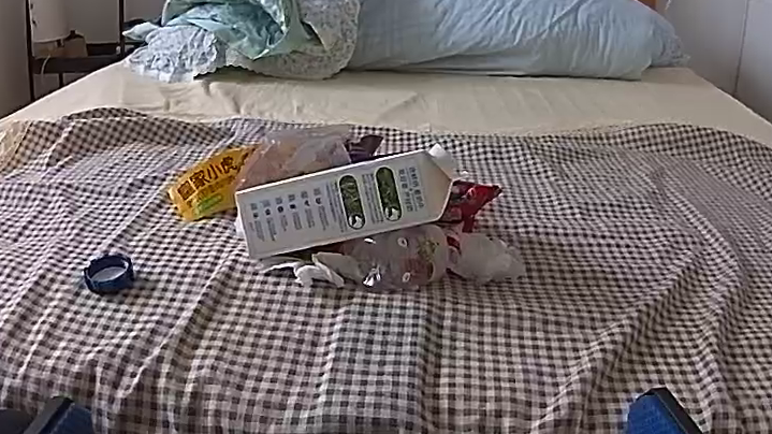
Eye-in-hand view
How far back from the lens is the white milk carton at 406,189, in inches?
25.1in

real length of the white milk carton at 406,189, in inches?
8.6in

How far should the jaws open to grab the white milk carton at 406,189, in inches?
2.8in

